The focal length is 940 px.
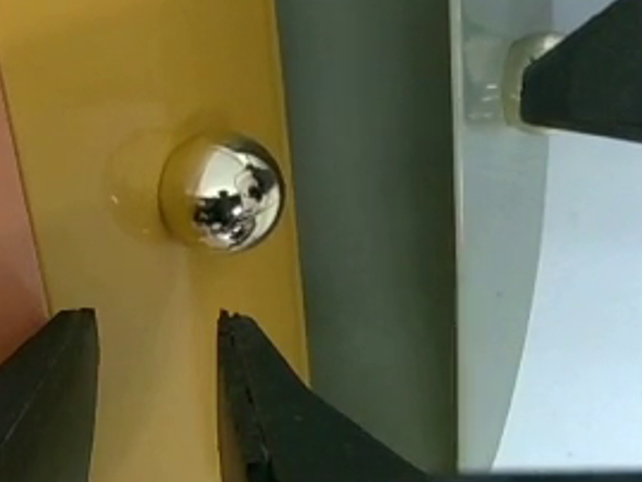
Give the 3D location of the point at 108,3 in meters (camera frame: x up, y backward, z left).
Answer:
(0.037, -0.144, 0.033)

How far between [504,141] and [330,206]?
0.04 metres

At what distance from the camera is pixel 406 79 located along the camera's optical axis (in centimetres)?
18.7

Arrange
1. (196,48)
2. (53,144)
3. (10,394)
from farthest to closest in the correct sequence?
1. (196,48)
2. (53,144)
3. (10,394)

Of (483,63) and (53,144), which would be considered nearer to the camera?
(53,144)

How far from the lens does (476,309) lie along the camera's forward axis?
209mm

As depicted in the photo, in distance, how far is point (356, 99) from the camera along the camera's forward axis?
19.1cm

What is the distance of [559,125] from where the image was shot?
199 mm

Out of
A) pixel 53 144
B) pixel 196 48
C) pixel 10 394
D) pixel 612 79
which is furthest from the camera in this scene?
pixel 612 79

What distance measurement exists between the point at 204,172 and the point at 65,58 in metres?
0.03

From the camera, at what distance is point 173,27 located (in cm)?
15.8

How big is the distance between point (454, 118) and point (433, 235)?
0.084 feet

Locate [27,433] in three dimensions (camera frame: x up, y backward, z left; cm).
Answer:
(-2.0, -9.4, 3.0)

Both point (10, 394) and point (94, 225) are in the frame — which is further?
point (94, 225)

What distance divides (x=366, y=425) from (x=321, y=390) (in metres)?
0.01

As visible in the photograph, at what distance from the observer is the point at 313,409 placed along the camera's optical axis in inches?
3.97

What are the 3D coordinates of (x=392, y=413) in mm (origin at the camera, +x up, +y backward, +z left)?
(-40, -220, -16)

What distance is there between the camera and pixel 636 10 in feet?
0.59

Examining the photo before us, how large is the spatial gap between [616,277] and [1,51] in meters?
0.22

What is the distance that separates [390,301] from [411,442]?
0.121 ft

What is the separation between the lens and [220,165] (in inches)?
6.35

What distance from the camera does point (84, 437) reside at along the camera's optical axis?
13.9 cm

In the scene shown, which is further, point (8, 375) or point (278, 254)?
point (278, 254)
